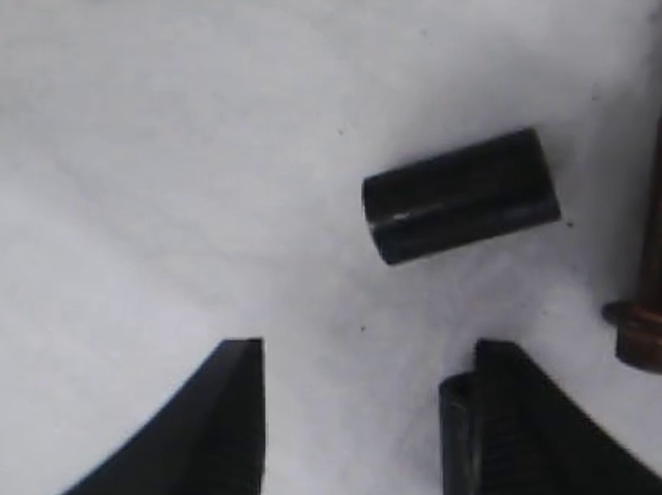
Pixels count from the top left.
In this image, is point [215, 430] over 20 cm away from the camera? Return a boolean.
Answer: False
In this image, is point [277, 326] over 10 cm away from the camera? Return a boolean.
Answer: True
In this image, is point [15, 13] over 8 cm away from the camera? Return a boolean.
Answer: True
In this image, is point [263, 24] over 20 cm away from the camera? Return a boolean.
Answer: False
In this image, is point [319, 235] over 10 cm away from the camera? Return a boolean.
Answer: True
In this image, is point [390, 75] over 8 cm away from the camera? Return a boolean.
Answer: True
